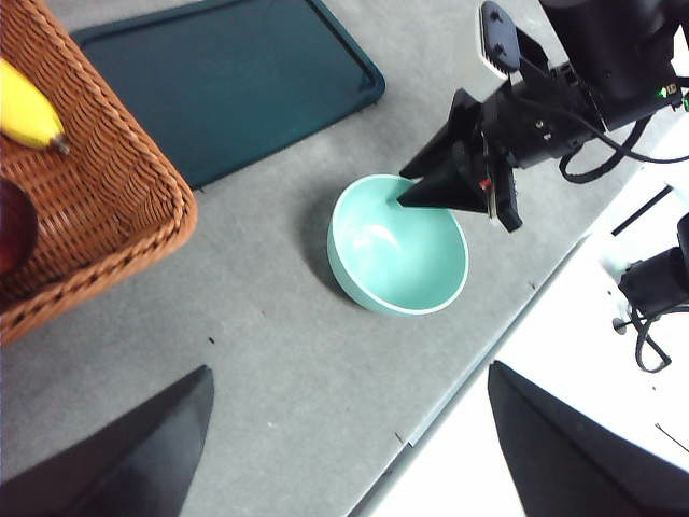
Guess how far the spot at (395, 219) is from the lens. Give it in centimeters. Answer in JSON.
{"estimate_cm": 44.1}
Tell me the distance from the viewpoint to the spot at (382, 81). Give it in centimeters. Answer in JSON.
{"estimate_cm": 51.9}
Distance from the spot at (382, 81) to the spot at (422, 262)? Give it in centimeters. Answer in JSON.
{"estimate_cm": 21.2}
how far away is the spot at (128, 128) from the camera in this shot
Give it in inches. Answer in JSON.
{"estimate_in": 12.5}
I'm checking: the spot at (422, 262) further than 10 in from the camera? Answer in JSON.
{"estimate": true}
